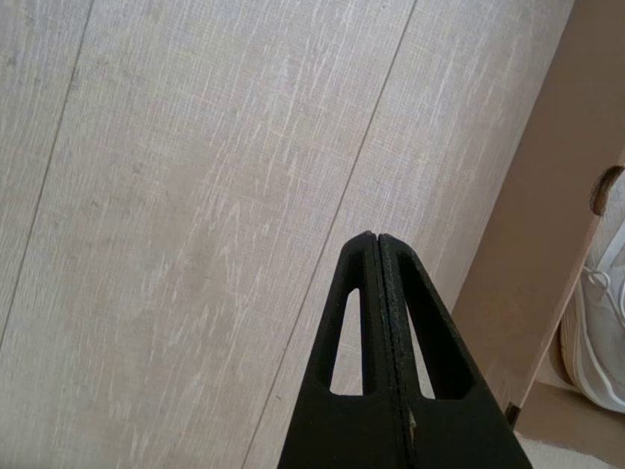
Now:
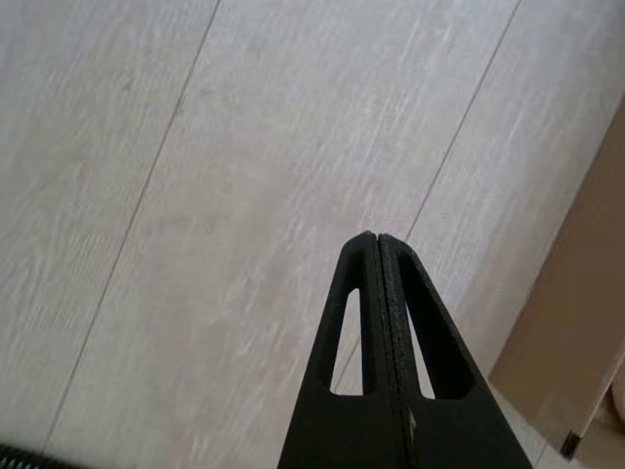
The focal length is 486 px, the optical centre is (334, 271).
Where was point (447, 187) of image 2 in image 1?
[377, 149]
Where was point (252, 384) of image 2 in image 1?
[188, 374]
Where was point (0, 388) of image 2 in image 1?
out of view
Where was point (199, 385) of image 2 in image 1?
[131, 380]
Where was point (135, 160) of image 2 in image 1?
[31, 143]
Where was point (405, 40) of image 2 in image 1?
out of view
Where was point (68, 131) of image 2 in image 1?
out of view
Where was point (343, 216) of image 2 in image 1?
[267, 189]
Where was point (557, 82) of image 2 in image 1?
[486, 29]
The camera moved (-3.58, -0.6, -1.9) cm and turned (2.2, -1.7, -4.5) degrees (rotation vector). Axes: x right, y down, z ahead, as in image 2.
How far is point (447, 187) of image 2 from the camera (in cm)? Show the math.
In image 1: (377, 149)
Lens distortion: small
With the camera's turn undone = (377, 149) rotated by (-2.2, 1.7, 4.5) degrees = (400, 173)
Shift in x = 400 - 447 = -47 px
Pixels from centre = 400 - 334 = 66 px
Depth = (focal length · move right - pixels from centre · move ahead) / shift = (486 · (-3.58) - 66 · (-1.9)) / (-47) = (-1739.88 - (-125.4)) / (-47) = -1614.48 / (-47) = 34.4 cm
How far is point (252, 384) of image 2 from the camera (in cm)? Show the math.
In image 1: (188, 374)
Lens distortion: small
With the camera's turn undone = (188, 374) rotated by (-2.2, 1.7, 4.5) degrees = (194, 381)
Shift in x = 194 - 252 = -58 px
Pixels from centre = 194 - 334 = -140 px
Depth = (focal length · move right - pixels from centre · move ahead) / shift = (486 · (-3.58) - (-140) · (-1.9)) / (-58) = (-1739.88 - 266) / (-58) = -2005.88 / (-58) = 34.6 cm
